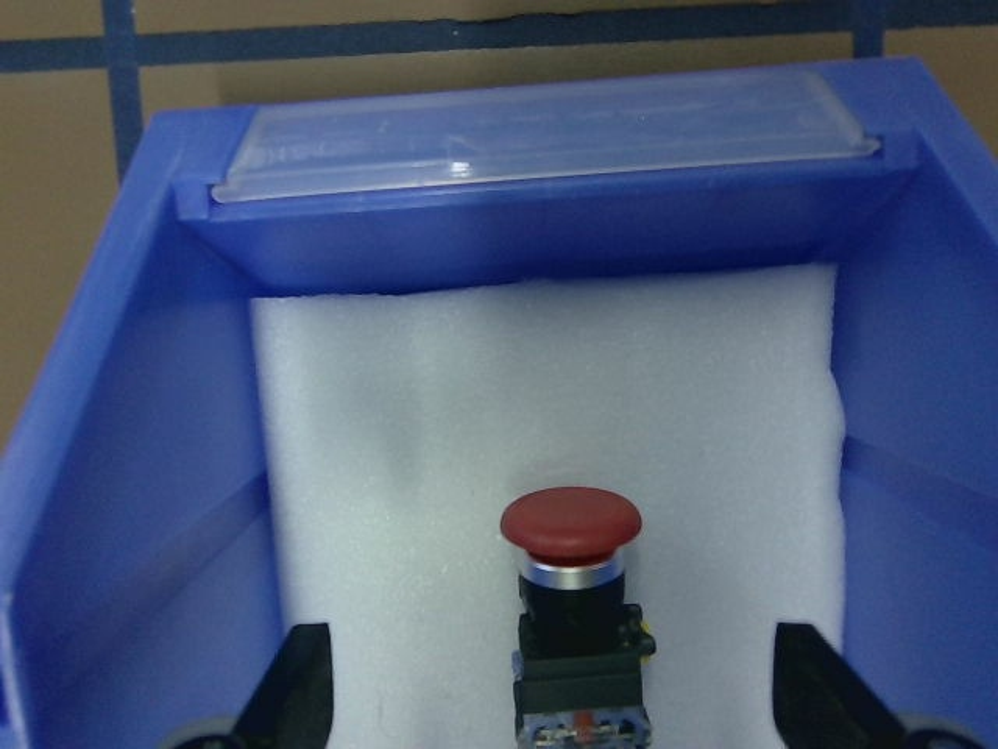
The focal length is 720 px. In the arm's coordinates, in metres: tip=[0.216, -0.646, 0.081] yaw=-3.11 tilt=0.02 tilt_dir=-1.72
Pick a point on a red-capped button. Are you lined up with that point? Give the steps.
Red-capped button: pixel (571, 601)
Where the gripper would land: (550, 586)
Error right in the image: about 0.006 m
Error up in the image: about -0.005 m
Image right, in the arm's axes = (cos(yaw), sin(yaw)) = (cos(-3.11), sin(-3.11)) = (-1.000, -0.032)
Image up, in the arm's axes = (-sin(yaw), cos(yaw)) = (0.032, -1.000)
Move = error right * image right + error up * image up = 0.006 * (-1.000, -0.032) + (-0.005) * (0.032, -1.000) = (-0.006, 0.005) m
New position = tip + move = (0.216, -0.646) + (-0.006, 0.005) = (0.210, -0.641) m
Length of the move = sqrt((-0.006)^2 + 0.005^2) = 0.008 m
Lined up (within 0.02 m)? 0.008 < 0.02, so yes
